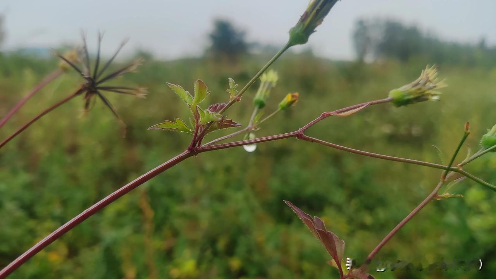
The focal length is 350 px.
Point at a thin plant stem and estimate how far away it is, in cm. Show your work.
Location: (247, 86)
Edges: (196, 141), (288, 42)
Apparent size = √((288 - 196)² + (141 - 42)²) = 135 px
True size ≈ 2.8 cm
Distance from the camera = focal length · true size / apparent size = 350 · 2.8 / 135 = 7.3 cm
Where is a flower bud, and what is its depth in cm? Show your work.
Location: (418, 88)
Edges: (391, 102), (443, 80)
Apparent size = √((443 - 391)² + (102 - 80)²) = 56 px
True size ≈ 1.4 cm
Distance from the camera = focal length · true size / apparent size = 350 · 1.4 / 56 = 8.7 cm
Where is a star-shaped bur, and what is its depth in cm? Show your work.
Location: (101, 79)
Edges: (58, 53), (125, 128)
Apparent size = √((125 - 58)² + (128 - 53)²) = 101 px
True size ≈ 3.0 cm
Distance from the camera = focal length · true size / apparent size = 350 · 3.0 / 101 = 10.4 cm
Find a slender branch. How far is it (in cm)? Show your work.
Location: (376, 154)
Edges: (298, 138), (456, 171)
Apparent size = √((456 - 298)² + (171 - 138)²) = 161 px
True size ≈ 3.4 cm
Distance from the camera = focal length · true size / apparent size = 350 · 3.4 / 161 = 7.4 cm
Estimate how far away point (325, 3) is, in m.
0.081
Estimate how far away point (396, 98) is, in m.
0.088
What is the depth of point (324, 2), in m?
0.081
